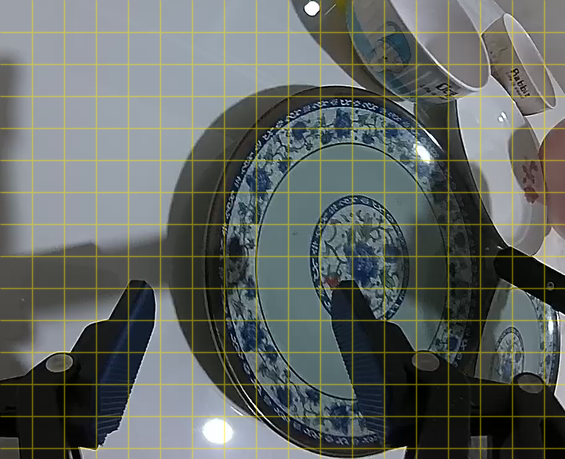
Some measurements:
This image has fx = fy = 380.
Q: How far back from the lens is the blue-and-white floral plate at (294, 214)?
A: approximately 7.2 in
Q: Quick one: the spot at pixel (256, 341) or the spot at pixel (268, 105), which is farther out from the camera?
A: the spot at pixel (268, 105)
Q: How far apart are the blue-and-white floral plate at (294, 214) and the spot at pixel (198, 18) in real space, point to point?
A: approximately 4.7 in
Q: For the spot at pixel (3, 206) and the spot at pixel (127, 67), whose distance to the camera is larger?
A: the spot at pixel (127, 67)
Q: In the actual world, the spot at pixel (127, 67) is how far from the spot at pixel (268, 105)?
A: approximately 3.0 in
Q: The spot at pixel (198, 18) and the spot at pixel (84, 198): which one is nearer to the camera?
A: the spot at pixel (84, 198)
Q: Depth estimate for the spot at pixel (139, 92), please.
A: approximately 6.3 in
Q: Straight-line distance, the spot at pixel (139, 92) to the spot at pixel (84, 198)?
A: approximately 2.3 in
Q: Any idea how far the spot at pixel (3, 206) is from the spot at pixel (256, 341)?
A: approximately 4.7 in
